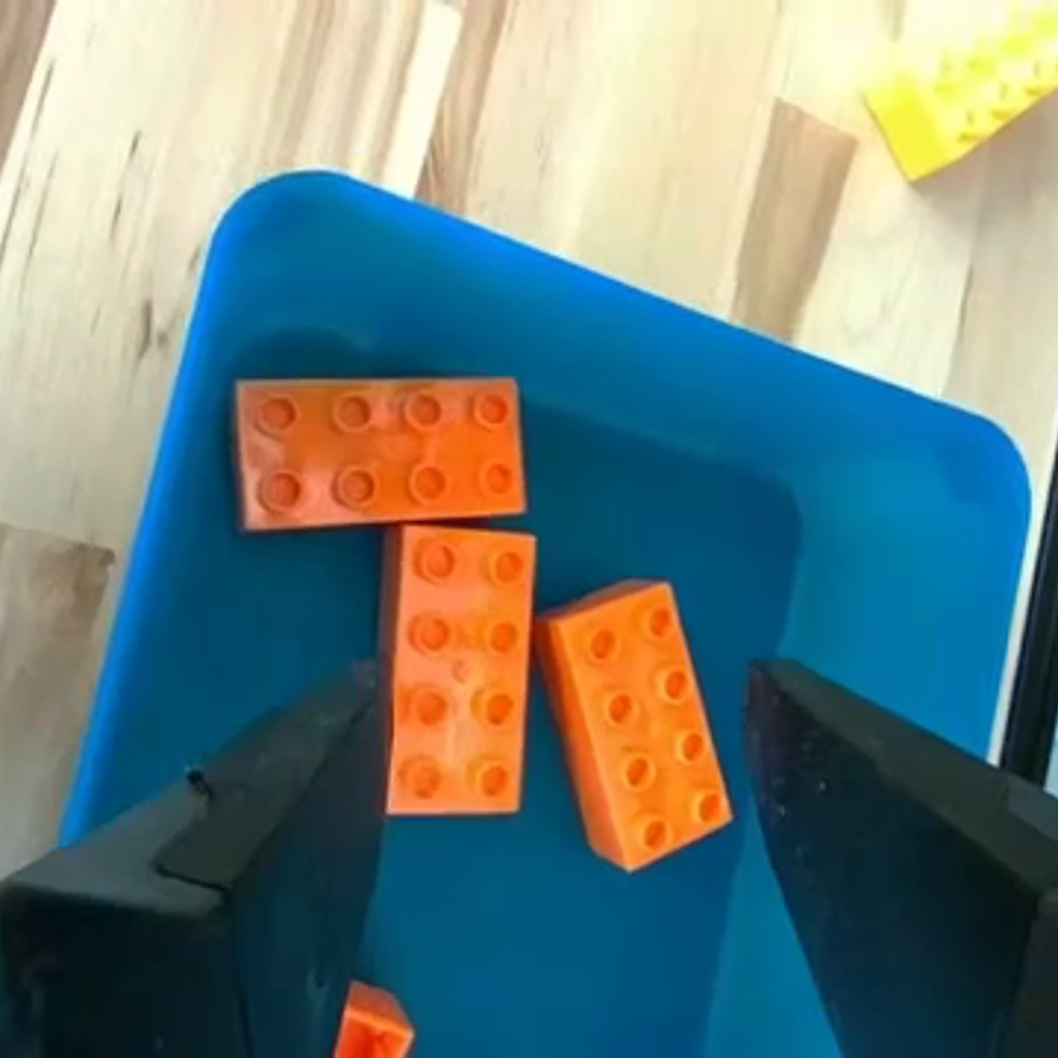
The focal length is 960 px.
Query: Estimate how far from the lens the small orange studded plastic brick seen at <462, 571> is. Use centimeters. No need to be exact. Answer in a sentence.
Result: The small orange studded plastic brick seen at <462, 571> has a depth from the camera of 22 cm.
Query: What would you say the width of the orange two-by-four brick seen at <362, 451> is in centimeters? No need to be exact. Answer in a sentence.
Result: The span of the orange two-by-four brick seen at <362, 451> from edge to edge is 3 cm.
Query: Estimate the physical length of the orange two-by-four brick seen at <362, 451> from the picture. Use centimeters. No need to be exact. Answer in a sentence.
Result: The physical length of the orange two-by-four brick seen at <362, 451> comes to roughly 6 cm.
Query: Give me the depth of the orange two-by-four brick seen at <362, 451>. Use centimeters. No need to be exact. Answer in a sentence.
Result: Along the camera's viewing axis, the orange two-by-four brick seen at <362, 451> is 21 cm out.
